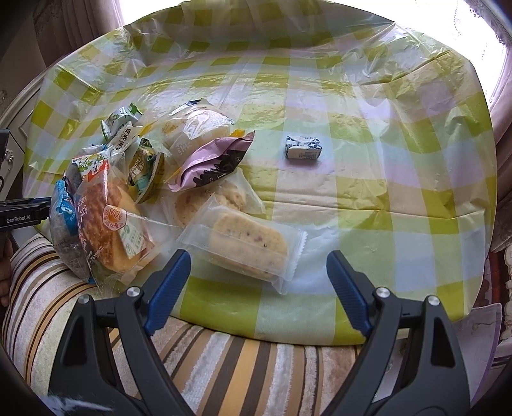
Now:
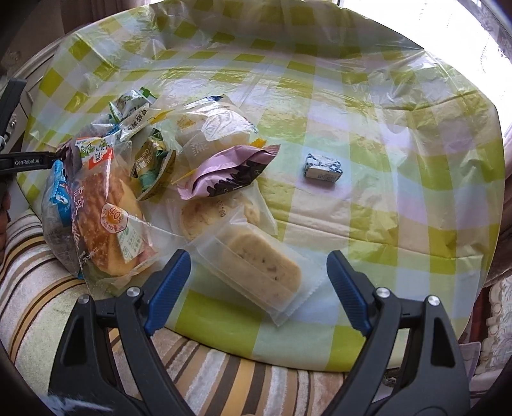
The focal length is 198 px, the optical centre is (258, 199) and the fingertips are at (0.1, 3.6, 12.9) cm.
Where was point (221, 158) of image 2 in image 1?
[204, 151]
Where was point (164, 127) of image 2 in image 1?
[152, 137]
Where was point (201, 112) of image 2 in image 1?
[182, 116]
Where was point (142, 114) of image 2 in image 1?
[127, 133]
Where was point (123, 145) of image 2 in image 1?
[117, 157]
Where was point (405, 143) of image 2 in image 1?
[386, 114]
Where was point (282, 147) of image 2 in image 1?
[262, 134]
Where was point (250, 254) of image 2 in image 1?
[234, 231]
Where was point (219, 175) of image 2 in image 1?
[203, 167]
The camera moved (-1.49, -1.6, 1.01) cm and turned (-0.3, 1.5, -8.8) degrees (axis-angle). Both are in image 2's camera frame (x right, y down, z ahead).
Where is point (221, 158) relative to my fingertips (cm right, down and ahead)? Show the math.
In image 1: (204, 151)
Lens distortion: too large to triangulate
Estimated depth ≈ 14.4 cm
Right of the camera ≈ -2.8 cm
Down from the camera ≈ -3.1 cm
From the fingertips = (right, down, depth) − fingertips = (-2.8, -3.1, 14.4) − (0.1, 3.6, 12.9) = (-2.9, -6.7, 1.5) cm
Would the fingertips close on that exact spot? no
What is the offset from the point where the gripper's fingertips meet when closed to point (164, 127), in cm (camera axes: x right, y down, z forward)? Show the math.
In image 1: (152, 137)
Lens distortion: too large to triangulate
Estimated depth ≈ 16.8 cm
Right of the camera ≈ -9.2 cm
Down from the camera ≈ -7.1 cm
From the fingertips = (right, down, depth) − fingertips = (-9.2, -7.1, 16.8) − (0.1, 3.6, 12.9) = (-9.3, -10.7, 3.9) cm
Would the fingertips close on that exact spot? no
